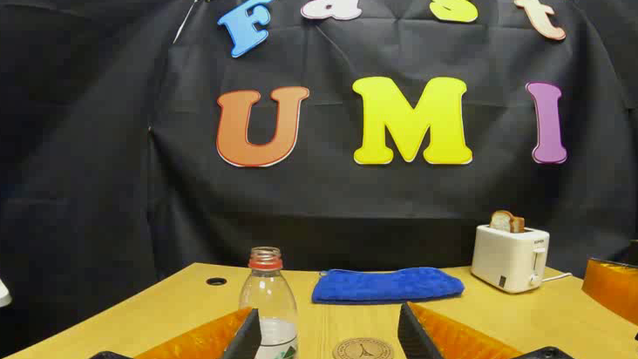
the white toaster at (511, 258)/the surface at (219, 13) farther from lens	The surface at (219, 13)
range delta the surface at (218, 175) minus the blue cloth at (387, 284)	23.3 centimetres
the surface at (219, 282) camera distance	57.6 centimetres
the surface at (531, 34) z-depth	69.4 centimetres
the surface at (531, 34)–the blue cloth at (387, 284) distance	113.4 centimetres
